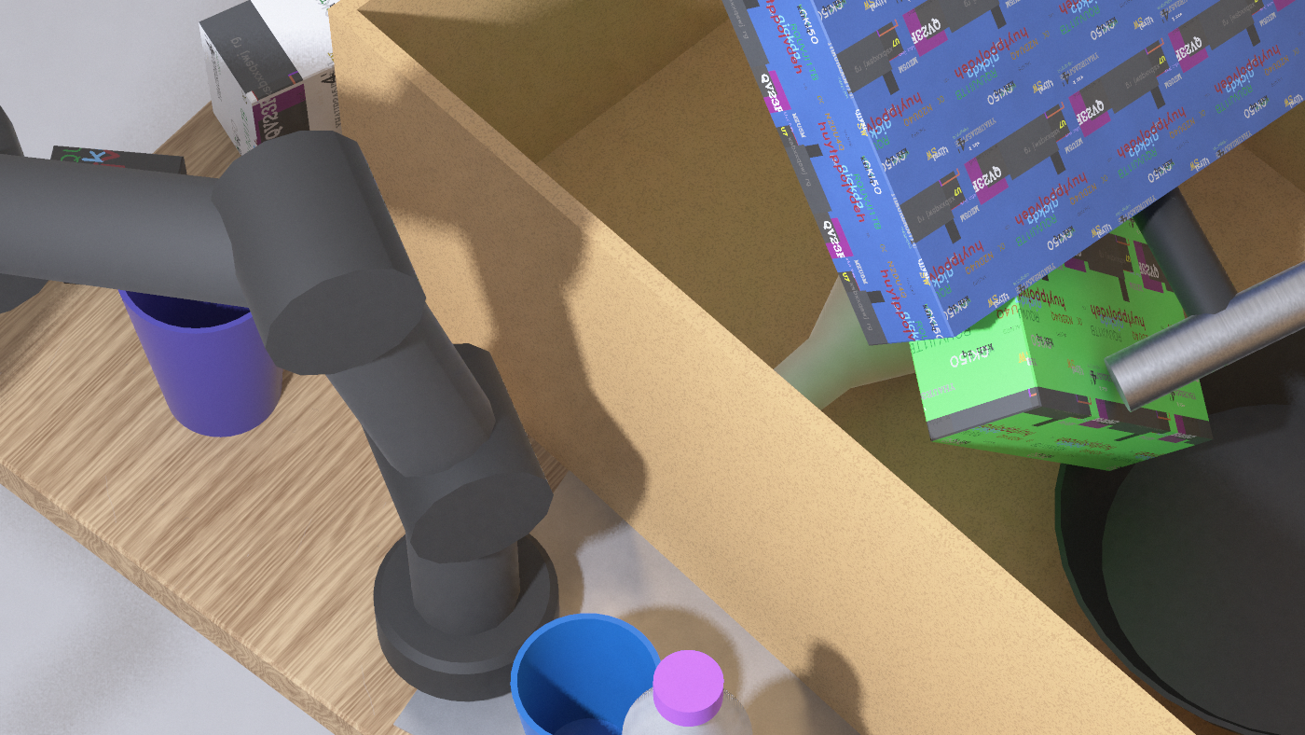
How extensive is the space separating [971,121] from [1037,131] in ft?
0.125

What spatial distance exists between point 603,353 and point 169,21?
146.1 centimetres

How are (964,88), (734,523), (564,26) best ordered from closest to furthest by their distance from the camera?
(964,88) → (734,523) → (564,26)

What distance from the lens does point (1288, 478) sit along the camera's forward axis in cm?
178.8

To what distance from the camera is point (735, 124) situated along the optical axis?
1.913 meters

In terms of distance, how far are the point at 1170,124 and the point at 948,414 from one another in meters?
0.174

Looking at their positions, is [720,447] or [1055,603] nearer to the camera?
[720,447]

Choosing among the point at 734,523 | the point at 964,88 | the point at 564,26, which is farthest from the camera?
the point at 564,26

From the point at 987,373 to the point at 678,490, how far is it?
0.186 meters

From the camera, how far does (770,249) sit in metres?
1.869

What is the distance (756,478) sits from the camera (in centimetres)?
162.8

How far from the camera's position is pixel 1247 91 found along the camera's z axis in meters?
1.677

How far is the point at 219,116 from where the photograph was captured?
191.0cm

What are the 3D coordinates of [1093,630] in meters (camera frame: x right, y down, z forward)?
(0.212, 0.126, 1.746)

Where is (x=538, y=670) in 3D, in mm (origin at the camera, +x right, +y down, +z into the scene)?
(-52, 139, 1670)

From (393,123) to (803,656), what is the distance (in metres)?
0.315

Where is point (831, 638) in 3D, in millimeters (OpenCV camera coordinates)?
(82, 125, 1675)

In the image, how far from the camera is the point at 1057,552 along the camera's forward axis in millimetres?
1770

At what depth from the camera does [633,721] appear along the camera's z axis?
5.185 feet

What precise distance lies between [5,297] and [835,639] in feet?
1.338

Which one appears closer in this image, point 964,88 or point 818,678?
point 964,88

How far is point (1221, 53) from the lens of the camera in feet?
5.475
